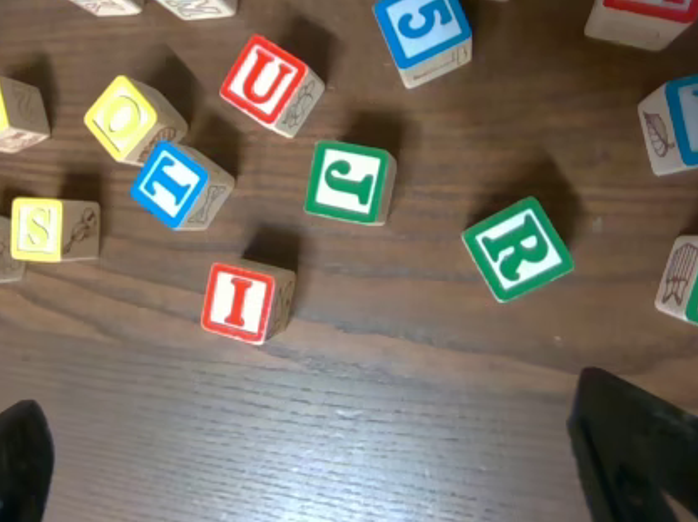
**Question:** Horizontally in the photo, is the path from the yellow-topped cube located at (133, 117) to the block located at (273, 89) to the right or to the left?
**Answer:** right

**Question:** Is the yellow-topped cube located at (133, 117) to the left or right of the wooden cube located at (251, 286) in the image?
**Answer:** left

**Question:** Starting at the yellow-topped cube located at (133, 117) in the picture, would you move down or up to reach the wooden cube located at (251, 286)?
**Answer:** down

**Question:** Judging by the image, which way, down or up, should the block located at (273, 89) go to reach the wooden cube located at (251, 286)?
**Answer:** down

